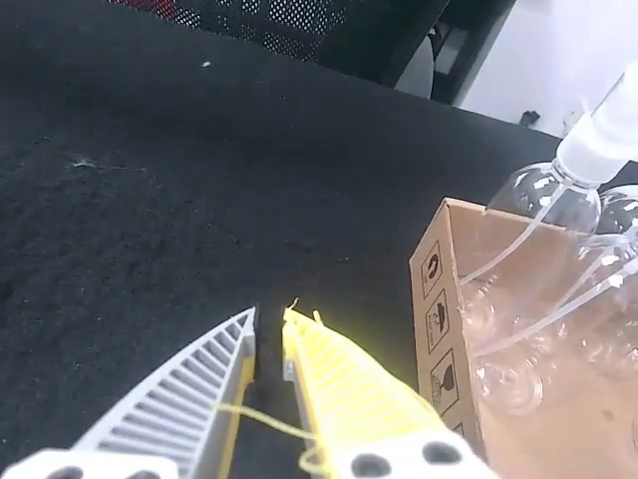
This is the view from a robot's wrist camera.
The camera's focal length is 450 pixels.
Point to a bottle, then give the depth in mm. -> 547,200, 189 mm
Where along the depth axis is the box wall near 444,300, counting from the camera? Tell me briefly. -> From the lens, the box wall near 444,300 is about 208 mm away.
